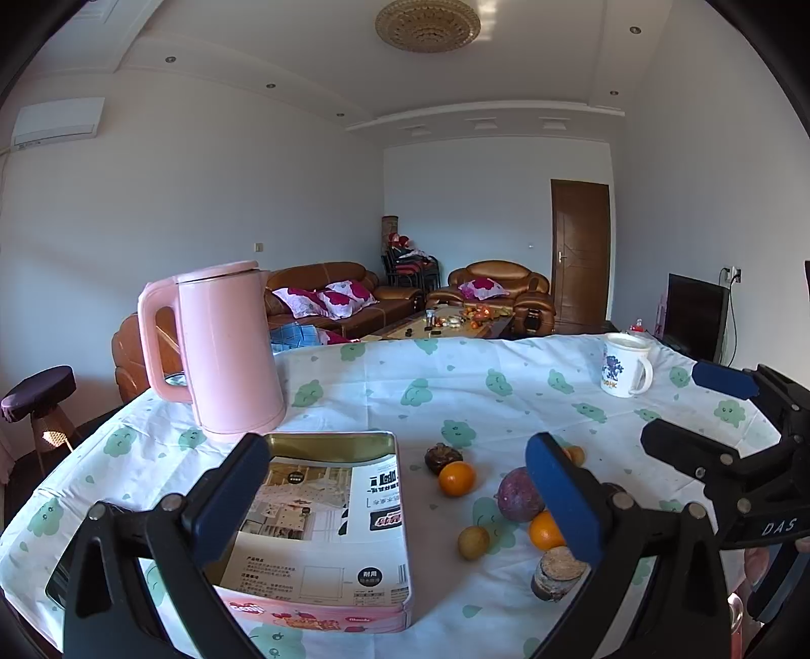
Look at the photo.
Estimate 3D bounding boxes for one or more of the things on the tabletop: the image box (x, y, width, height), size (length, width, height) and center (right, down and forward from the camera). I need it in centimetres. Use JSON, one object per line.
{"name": "small brown fruit", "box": [458, 526, 32, 35], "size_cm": [2.4, 2.0, 2.3], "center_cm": [5.6, 17.0, 19.7]}
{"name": "orange fruit", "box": [438, 461, 38, 36], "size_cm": [3.1, 2.0, 2.8], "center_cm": [5.1, 14.8, 27.0]}

